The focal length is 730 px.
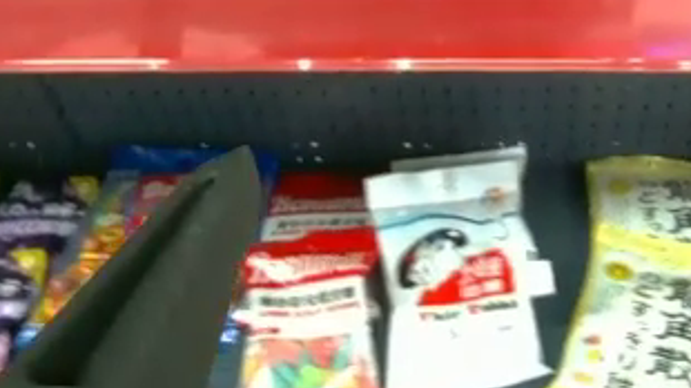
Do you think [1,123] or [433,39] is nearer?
[433,39]

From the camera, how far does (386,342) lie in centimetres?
63.9

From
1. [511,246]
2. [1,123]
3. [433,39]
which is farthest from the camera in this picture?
[1,123]

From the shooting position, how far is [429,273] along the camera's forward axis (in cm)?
64.7

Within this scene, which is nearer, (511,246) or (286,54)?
(286,54)

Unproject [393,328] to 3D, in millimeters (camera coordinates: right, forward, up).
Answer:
(43, 634, -116)

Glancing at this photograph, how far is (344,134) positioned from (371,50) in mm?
481

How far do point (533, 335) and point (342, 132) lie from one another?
29.9cm

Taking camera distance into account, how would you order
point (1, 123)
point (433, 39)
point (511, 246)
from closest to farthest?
point (433, 39), point (511, 246), point (1, 123)

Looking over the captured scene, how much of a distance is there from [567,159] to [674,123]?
11.6 cm

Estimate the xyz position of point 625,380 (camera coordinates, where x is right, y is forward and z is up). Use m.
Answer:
(0.226, 0.568, -0.152)

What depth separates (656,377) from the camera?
56.4cm

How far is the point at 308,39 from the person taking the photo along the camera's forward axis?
0.31 meters

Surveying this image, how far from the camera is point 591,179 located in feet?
2.38

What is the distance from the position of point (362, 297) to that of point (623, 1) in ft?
1.36

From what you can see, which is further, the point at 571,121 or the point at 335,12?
the point at 571,121

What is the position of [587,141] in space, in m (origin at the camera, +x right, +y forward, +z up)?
(0.251, 0.737, 0.054)

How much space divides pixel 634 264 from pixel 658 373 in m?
0.11

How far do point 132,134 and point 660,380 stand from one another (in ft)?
1.92

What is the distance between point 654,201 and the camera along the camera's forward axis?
68.6 centimetres

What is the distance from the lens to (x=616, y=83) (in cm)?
68.0

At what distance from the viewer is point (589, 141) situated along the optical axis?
2.416ft

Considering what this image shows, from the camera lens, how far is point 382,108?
75.3cm
